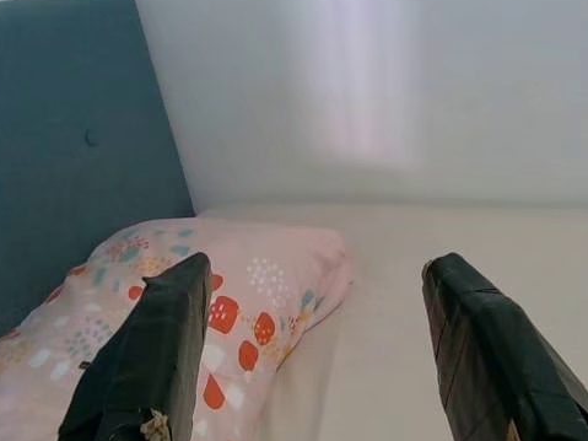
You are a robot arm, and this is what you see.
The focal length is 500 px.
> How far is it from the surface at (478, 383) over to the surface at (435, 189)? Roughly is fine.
Close to 800 mm.
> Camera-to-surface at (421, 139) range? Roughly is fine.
It's about 813 mm away.
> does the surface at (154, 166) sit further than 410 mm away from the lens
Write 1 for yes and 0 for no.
1
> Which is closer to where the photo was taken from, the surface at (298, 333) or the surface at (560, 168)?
The surface at (298, 333) is closest.
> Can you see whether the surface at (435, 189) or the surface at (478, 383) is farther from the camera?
The more distant is the surface at (435, 189).
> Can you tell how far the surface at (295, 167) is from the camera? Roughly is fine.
895 mm or so.
